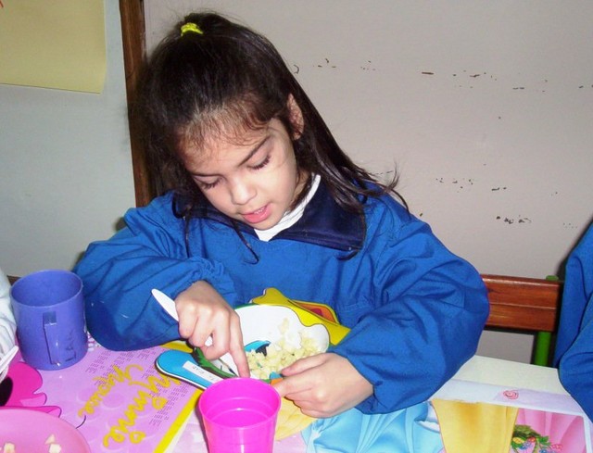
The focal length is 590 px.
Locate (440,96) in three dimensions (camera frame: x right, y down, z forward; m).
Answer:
(0.32, -0.29, 1.32)

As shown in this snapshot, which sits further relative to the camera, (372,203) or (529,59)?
(529,59)

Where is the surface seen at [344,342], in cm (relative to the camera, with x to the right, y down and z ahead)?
(6, 15, 77)

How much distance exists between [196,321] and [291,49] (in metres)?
0.77

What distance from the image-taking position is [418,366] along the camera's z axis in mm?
745

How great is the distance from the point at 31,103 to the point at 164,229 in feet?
2.89

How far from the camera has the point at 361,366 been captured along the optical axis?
0.74 metres

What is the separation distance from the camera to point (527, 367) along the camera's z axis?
835 mm

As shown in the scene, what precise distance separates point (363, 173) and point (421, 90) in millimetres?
417

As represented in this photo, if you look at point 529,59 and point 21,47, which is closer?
point 529,59

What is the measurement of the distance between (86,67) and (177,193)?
72 cm

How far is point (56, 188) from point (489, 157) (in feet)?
4.03

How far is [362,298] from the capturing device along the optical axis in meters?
0.99

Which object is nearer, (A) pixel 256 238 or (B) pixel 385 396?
(B) pixel 385 396

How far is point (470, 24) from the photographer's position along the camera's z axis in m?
1.24

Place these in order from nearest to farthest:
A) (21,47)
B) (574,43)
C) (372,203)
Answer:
(372,203), (574,43), (21,47)

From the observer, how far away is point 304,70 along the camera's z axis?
136cm

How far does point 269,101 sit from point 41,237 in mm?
1323

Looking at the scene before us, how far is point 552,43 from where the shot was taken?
1227mm

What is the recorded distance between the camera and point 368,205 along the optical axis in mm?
955

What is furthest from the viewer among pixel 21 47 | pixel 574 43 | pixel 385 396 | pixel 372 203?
pixel 21 47

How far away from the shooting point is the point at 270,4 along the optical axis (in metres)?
1.31

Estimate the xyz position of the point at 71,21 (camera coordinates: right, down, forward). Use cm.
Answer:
(-56, -51, 148)
